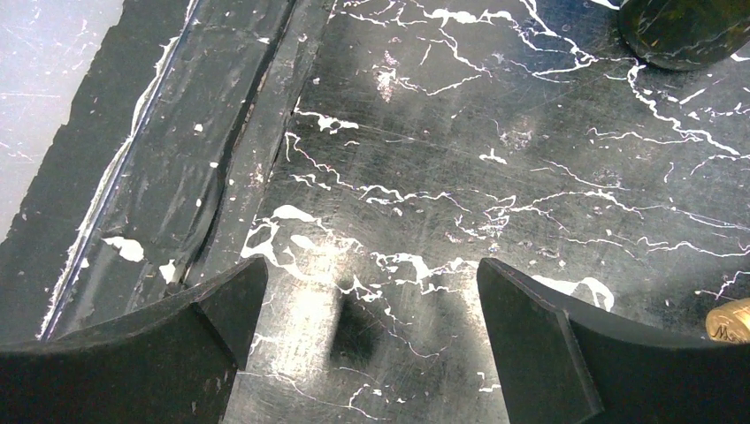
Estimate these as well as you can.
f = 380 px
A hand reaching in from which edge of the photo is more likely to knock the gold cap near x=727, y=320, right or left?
Right
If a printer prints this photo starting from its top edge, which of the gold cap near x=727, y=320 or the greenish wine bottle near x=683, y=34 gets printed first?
The greenish wine bottle
